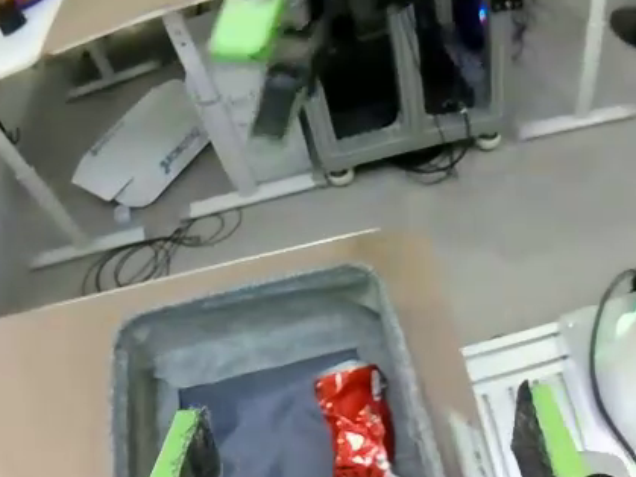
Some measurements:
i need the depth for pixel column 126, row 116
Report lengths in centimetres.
I'd estimate 198.8 centimetres.
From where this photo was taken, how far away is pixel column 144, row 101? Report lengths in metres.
That's 2.019 metres.
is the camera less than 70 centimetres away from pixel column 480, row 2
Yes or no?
no
